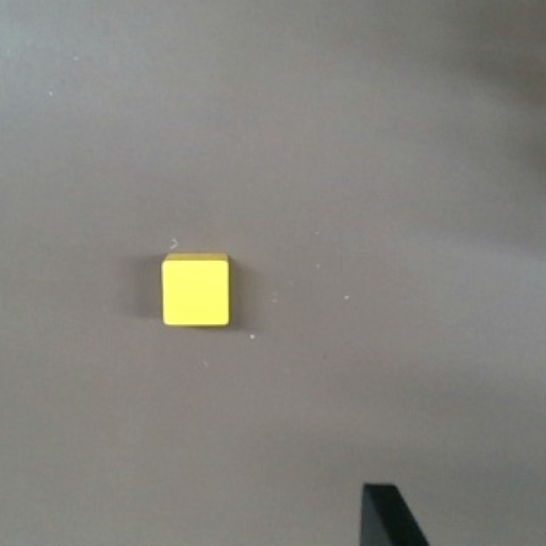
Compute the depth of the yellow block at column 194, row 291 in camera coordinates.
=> 515 mm.
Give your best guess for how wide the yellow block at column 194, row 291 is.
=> 54 mm.
